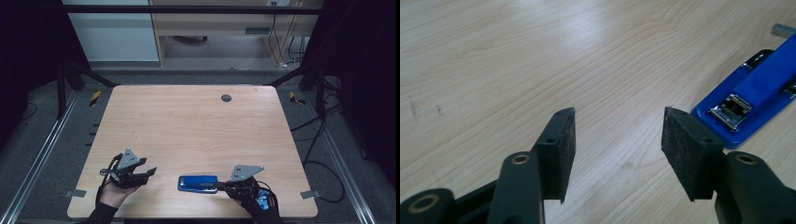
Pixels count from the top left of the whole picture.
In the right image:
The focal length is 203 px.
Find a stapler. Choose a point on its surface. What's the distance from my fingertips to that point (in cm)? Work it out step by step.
Where the fingertips would meet: pixel (615, 125), depth ≈ 11.4 cm
Stapler: pixel (762, 88), depth ≈ 16.2 cm
Forward = object depth - fingertip depth = 16.2 - 11.4 = 4.8 cm
Right of the fingertips ≈ 12.3 cm
Down from the fingertips ≈ -2.7 cm
Straight-line distance = sqrt(forward^2 + right^2 + down^2) = sqrt(4.8^2 + 12.3^2 + (-2.7)^2) = 13.5 cm
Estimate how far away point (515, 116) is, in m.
0.20
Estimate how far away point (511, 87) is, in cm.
21.9
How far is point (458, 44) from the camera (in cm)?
25.7
